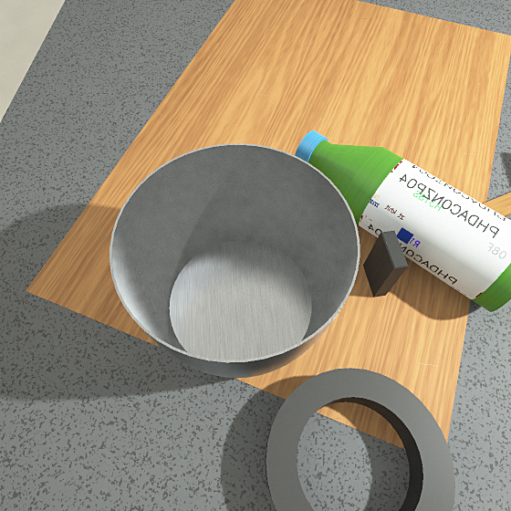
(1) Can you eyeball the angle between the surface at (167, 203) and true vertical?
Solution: 4 degrees
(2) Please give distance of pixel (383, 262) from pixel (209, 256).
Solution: 13.7 cm
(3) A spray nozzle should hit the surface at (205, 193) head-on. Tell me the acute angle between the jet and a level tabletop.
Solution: 6 degrees
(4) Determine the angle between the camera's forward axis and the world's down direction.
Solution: 28 degrees
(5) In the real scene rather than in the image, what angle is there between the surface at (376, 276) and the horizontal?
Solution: 90 degrees
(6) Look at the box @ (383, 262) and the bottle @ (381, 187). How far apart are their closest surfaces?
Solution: 0.8 cm
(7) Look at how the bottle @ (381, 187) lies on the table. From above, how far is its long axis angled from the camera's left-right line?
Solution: 40 degrees
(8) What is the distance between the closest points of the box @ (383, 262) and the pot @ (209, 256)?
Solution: 3.7 cm
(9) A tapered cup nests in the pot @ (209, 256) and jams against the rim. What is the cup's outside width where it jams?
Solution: 13.6 cm
